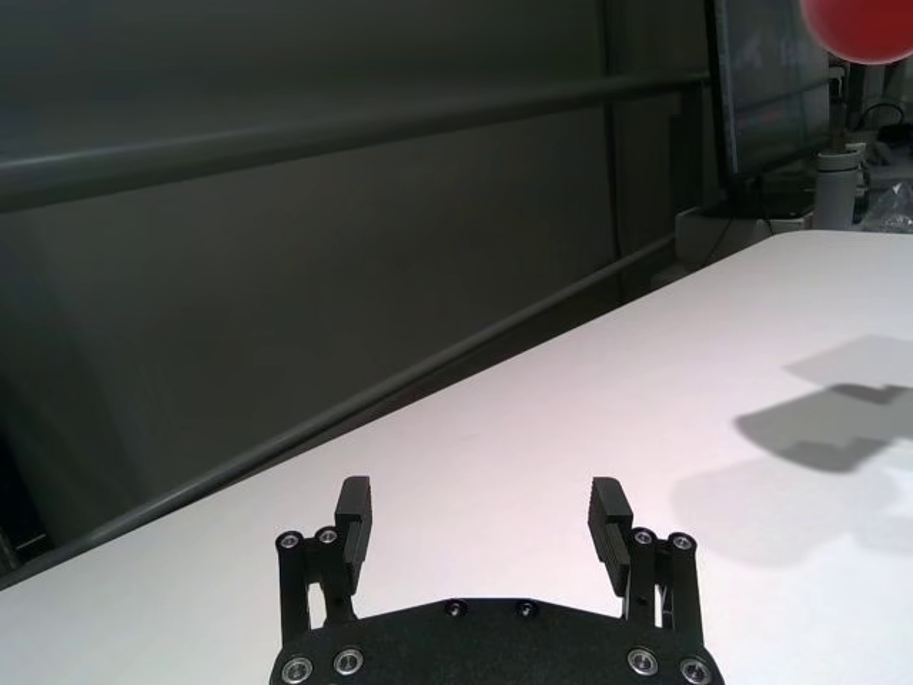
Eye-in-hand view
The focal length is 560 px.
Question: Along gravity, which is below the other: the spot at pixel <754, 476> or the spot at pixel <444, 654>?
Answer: the spot at pixel <754, 476>

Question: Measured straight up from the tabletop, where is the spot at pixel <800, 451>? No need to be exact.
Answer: about 0.00m

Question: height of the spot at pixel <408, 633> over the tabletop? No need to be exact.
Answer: about 0.12m

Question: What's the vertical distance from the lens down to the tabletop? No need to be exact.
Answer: about 0.21m

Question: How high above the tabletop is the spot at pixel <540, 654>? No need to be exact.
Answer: about 0.12m

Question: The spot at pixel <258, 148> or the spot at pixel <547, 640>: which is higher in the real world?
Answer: the spot at pixel <258, 148>

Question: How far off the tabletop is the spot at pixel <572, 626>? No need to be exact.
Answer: about 0.12m

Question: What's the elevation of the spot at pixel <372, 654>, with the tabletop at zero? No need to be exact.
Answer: about 0.12m

